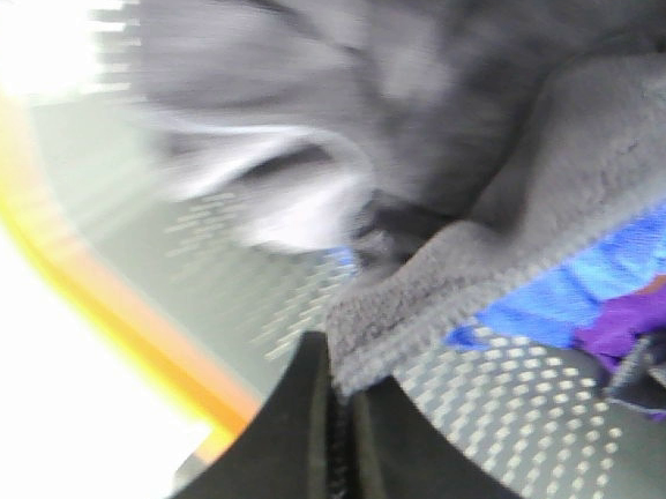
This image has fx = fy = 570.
(1) How far is point (110, 193) located from the grey perforated plastic basket located at (508, 415) in mm?
Solution: 236
(2) Quick one: depth of the bright blue cloth located at (612, 272) in mm?
Solution: 253
(3) Which object has the greater depth, point (222, 209) or point (119, 431)?
Solution: point (222, 209)
(4) What's the camera depth reading for the purple scrap located at (641, 319) in mm?
Solution: 300
(5) is the grey perforated plastic basket located at (508, 415) further away than 100 mm from cam
Solution: yes
(6) What is the distance between the camera and point (110, 193) in mm?
Solution: 290
(7) how far is it the purple scrap located at (641, 319) to the bright blue cloth located at (612, 272)
In mm, please.
Solution: 66
